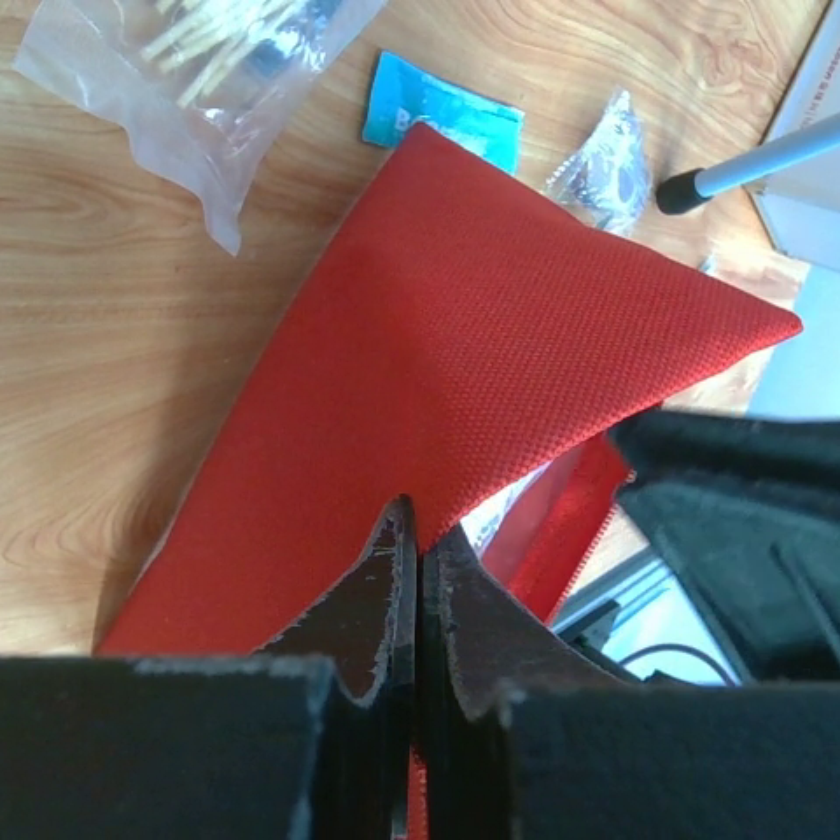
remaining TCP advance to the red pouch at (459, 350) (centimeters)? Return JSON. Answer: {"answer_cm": 2.4}
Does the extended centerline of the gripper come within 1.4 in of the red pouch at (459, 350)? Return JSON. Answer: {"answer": true}
